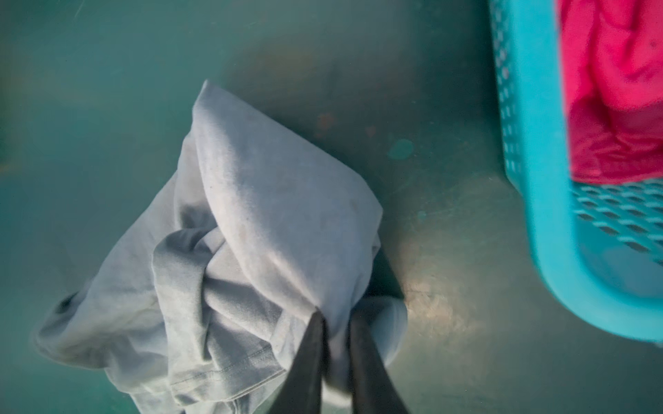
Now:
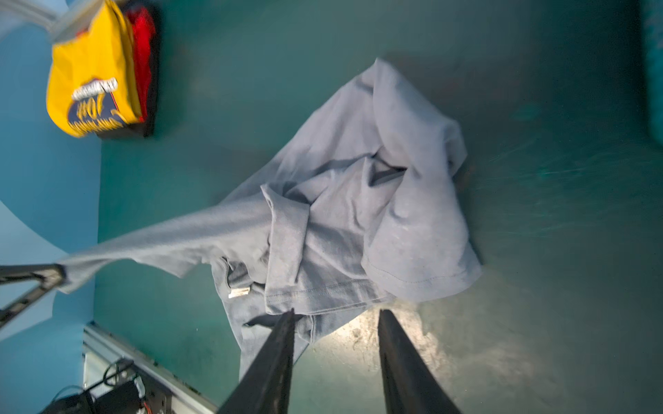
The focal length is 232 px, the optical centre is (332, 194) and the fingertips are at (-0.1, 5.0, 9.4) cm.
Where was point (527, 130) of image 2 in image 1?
[404, 171]
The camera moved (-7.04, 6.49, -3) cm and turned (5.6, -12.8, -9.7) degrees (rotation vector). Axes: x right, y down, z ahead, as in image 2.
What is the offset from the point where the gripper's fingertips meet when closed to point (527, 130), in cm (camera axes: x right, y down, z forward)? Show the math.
In image 1: (404, 171)
Lens distortion: small
Corrected for the turn = (404, 171) rotated by (-5.6, 12.8, 9.7) degrees = (467, 211)
Disparity in y = 211 - 130 = 81 px
Pixels from centre = 211 - 194 = 17 px
Depth = (focal length * move down - pixels from centre * move ahead) / disparity = (232 * 6.49 - 17 * (-3)) / 81 = (1505.68 - (-51)) / 81 = 1556.68 / 81 = 19.2 cm
Right of the camera ≈ 16.2 cm
Down from the camera ≈ -4.9 cm
Offset = (right, down, depth) - fingertips = (16.2, -4.9, 19.2) - (-0.1, 5.0, 9.4) = (16.3, -9.9, 9.8) cm
Is that point where the fingertips would close? no
